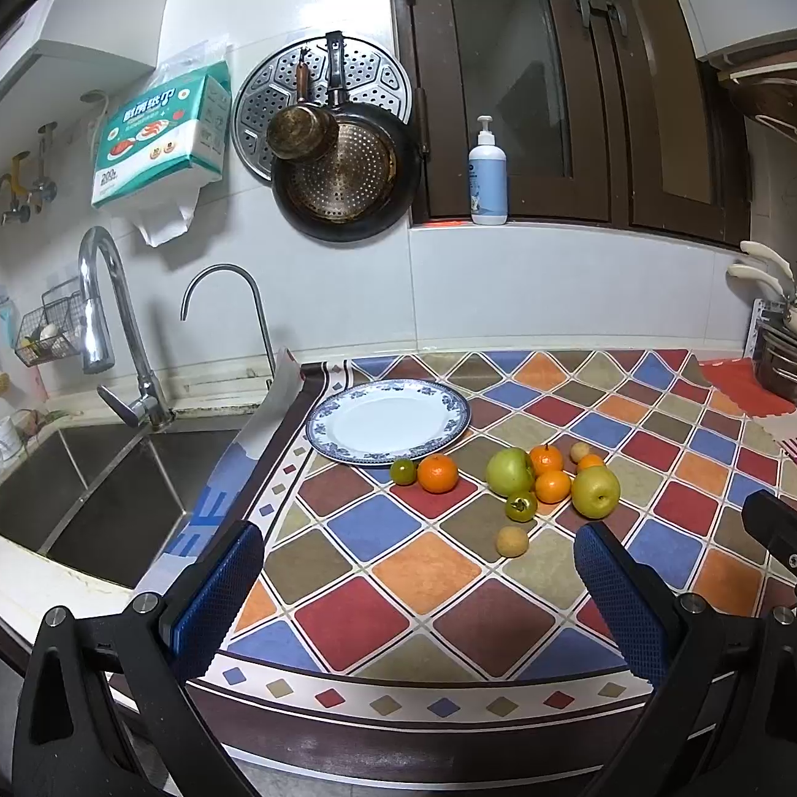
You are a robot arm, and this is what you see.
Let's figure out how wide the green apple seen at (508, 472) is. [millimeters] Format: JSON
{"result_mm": 44}
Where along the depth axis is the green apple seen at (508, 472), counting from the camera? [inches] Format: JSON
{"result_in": 14}
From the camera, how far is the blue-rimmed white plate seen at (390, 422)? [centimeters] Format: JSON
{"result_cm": 51}
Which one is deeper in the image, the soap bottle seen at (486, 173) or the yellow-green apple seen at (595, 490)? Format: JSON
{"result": "soap bottle"}
